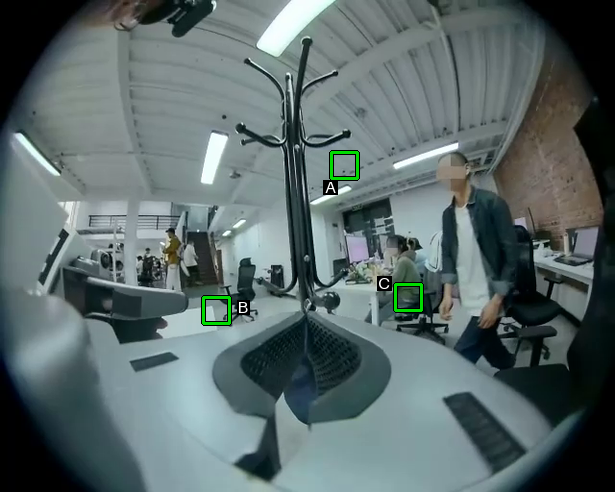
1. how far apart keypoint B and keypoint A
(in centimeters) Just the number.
413
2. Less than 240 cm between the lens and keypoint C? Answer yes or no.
yes
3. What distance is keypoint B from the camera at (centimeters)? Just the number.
257
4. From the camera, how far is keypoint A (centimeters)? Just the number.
290
